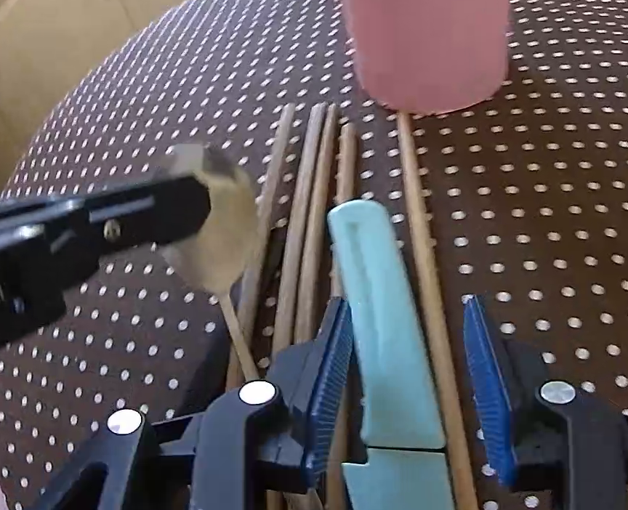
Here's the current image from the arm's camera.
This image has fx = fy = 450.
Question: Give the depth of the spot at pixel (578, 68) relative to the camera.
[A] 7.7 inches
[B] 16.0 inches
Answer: [A]

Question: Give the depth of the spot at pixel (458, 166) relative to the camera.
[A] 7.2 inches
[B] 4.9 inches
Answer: [A]

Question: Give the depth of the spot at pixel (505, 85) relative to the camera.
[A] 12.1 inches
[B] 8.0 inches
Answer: [B]

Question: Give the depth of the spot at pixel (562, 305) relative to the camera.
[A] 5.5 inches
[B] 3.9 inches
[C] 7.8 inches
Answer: [A]

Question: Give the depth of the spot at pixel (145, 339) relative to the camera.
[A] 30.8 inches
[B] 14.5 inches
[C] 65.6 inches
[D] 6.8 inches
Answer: [D]

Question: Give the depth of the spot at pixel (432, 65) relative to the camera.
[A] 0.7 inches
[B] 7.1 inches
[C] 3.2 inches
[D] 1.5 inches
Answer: [B]

